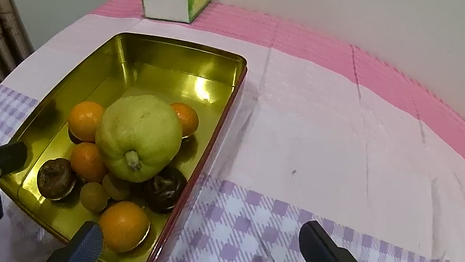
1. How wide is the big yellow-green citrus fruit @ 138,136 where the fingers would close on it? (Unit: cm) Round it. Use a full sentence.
The width across the big yellow-green citrus fruit @ 138,136 works out to 6 centimeters.
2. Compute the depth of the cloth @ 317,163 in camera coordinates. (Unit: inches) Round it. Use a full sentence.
The distance between the lens and the cloth @ 317,163 is 9 inches.
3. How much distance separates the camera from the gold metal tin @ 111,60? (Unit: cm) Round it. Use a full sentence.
In this image, the depth of the gold metal tin @ 111,60 is roughly 27 centimeters.
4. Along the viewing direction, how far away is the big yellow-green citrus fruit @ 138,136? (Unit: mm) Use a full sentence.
The distance between the lens and the big yellow-green citrus fruit @ 138,136 is 136 millimeters.
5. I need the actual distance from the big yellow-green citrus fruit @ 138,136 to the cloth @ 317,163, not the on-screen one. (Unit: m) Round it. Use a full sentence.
The segment joining the big yellow-green citrus fruit @ 138,136 and the cloth @ 317,163 has a length of 0.18 meters.
